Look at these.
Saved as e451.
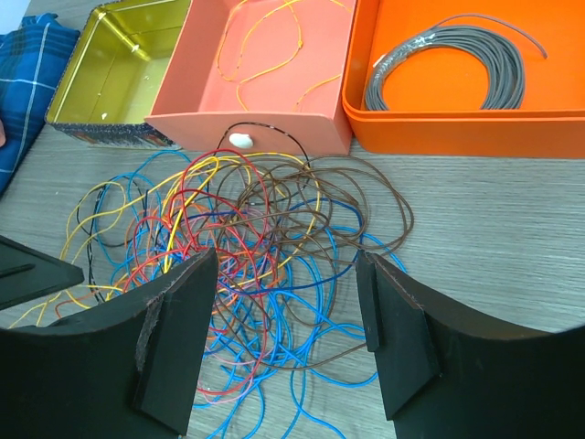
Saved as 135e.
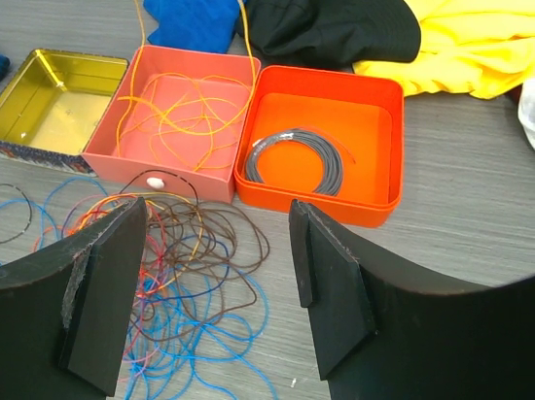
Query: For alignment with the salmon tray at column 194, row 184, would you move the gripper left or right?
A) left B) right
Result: A
